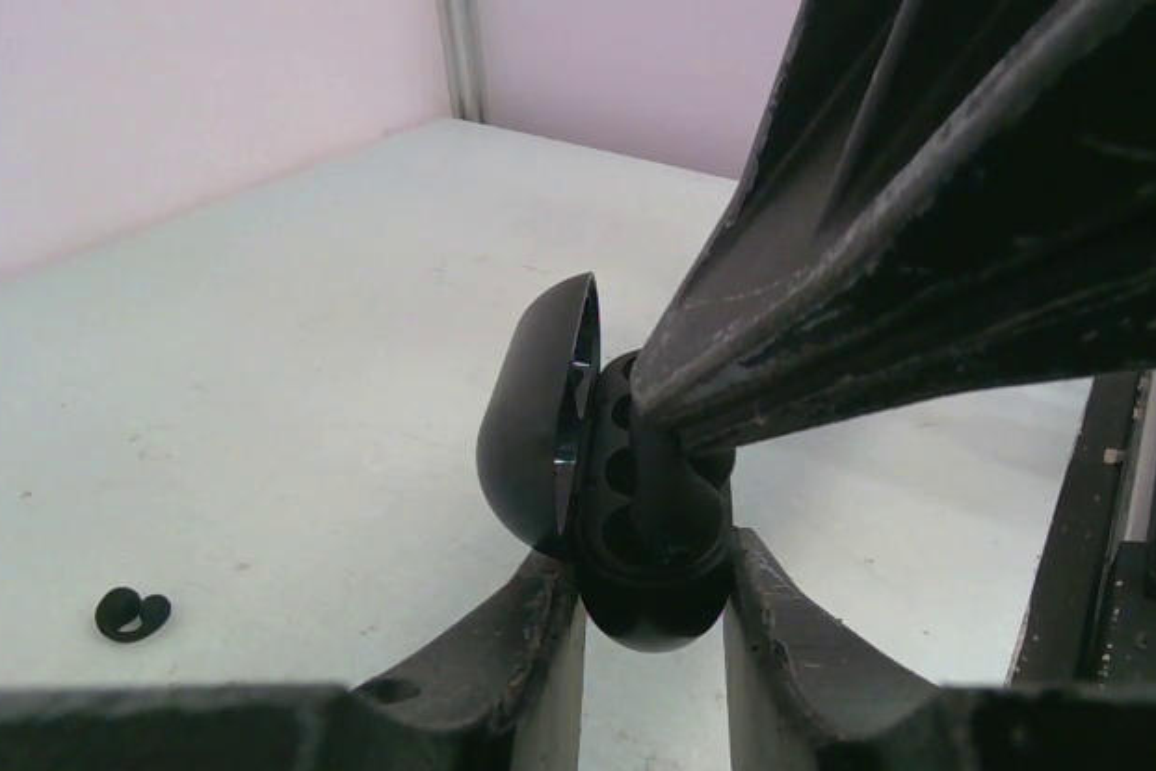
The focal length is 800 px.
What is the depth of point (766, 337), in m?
0.077
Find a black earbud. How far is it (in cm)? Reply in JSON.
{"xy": [131, 615], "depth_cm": 33.8}
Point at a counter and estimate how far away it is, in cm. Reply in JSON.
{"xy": [292, 372], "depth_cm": 49.1}
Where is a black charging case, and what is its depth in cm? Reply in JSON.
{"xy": [617, 487], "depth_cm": 12.4}
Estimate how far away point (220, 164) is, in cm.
68.3
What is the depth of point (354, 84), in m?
0.774
